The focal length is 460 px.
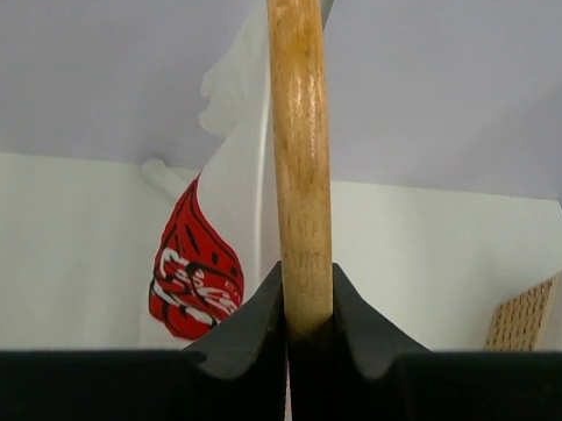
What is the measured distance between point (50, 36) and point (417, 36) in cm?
40.9

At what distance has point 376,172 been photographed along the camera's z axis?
0.761m

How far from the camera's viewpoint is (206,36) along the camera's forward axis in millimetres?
515

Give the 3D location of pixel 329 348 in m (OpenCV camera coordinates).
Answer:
(0.011, 0.032, 0.103)

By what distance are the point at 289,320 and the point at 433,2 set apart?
1.604ft

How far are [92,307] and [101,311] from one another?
12mm

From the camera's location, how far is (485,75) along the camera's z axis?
0.580 meters

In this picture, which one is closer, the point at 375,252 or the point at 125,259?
the point at 125,259

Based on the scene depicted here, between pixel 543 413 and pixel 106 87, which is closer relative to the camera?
pixel 543 413

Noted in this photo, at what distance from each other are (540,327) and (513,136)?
30.8cm

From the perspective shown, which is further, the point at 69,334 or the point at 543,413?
the point at 69,334

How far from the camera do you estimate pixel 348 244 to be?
27.94 inches

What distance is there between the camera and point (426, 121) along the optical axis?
653mm

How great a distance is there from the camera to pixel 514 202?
0.843m

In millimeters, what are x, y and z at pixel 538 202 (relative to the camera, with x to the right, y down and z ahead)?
(509, -15, 858)

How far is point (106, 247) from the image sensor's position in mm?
626

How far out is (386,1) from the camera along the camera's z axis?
48.5cm
